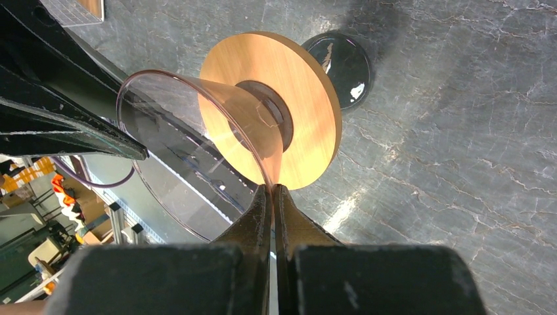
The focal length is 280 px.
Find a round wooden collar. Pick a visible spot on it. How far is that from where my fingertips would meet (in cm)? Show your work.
Where the fingertips would meet: at (273, 191), depth ≈ 14.9 cm
Round wooden collar: at (256, 56), depth ≈ 18.1 cm
Forward = object depth − fingertip depth = 18.1 − 14.9 = 3.2 cm
Right of the fingertips ≈ -1.1 cm
Down from the fingertips ≈ -8.3 cm
Distance = √(forward² + right² + down²) = √(3.2² + (-1.1)² + (-8.3)²) = 9.0 cm
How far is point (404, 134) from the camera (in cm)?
29.9
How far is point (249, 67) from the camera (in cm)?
18.9
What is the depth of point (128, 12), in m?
0.443
